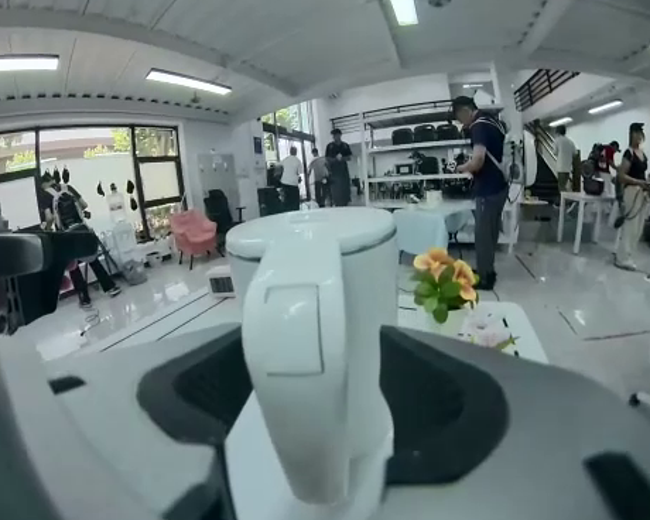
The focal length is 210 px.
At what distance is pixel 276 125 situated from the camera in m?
5.04

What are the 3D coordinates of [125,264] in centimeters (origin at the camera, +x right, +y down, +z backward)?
(-307.5, 19.5, -259.2)

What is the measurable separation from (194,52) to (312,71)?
181.8cm

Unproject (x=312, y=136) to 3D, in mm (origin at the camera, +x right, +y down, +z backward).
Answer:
(-397, -4086, -6305)

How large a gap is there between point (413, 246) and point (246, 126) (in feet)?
15.50

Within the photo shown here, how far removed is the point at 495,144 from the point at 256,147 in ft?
16.72

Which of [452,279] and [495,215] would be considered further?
[495,215]

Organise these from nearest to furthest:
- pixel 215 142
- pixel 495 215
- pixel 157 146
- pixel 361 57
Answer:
pixel 495 215
pixel 361 57
pixel 157 146
pixel 215 142

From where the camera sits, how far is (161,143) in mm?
3085

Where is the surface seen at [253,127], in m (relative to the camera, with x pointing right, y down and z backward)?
(-1.802, -3.255, -4.517)

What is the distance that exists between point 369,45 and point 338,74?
852mm

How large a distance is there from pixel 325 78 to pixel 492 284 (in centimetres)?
373.8

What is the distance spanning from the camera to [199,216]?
10.861 ft

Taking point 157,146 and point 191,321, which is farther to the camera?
point 157,146

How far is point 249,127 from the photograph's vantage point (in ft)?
14.50

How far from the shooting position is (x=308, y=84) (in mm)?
2913

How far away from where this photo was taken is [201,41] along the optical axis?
140.4cm

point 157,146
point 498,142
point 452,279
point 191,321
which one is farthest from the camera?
point 157,146

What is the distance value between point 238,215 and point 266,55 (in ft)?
9.85

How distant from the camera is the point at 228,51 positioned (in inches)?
67.29

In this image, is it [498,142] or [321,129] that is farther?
[321,129]

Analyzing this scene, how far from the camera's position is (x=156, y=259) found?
3206 millimetres

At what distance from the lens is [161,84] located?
1.99 m
